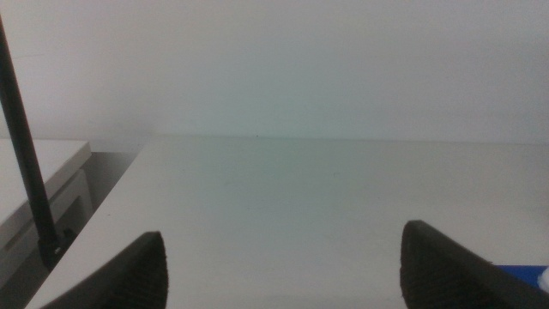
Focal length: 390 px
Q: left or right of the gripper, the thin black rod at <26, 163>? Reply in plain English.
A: That's left.
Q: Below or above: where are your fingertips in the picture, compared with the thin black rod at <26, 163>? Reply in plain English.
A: The fingertips appear below the thin black rod at <26, 163> in the picture.
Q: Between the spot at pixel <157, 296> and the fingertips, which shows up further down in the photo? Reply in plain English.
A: The spot at pixel <157, 296> is further down in the photo.
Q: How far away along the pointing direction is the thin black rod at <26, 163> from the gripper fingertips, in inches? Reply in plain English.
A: I'd say 11.8 inches.
